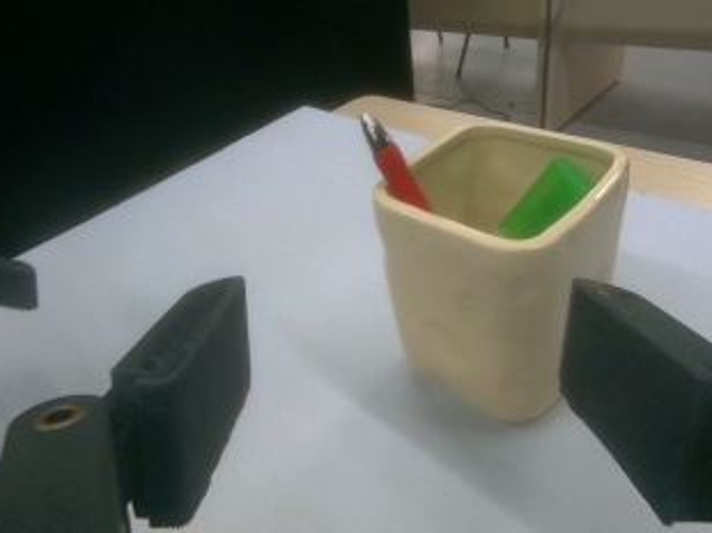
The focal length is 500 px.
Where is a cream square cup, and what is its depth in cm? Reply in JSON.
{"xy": [481, 283], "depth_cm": 18.6}
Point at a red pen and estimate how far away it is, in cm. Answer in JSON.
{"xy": [389, 159], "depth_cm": 20.4}
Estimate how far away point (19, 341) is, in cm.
35.4
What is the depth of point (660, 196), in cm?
38.8
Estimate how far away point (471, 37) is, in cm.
285.8
